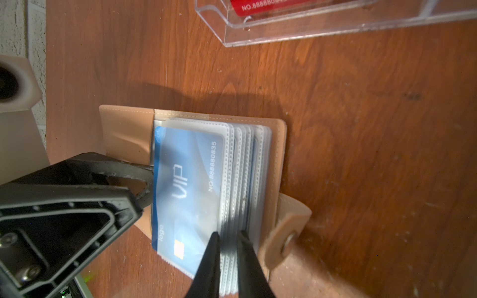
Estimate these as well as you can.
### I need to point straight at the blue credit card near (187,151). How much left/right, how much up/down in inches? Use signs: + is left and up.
+1.0, +1.6

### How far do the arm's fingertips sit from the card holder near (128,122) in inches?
5.1

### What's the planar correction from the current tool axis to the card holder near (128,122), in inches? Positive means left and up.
+3.7, +1.5

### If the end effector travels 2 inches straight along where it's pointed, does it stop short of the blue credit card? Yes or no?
no

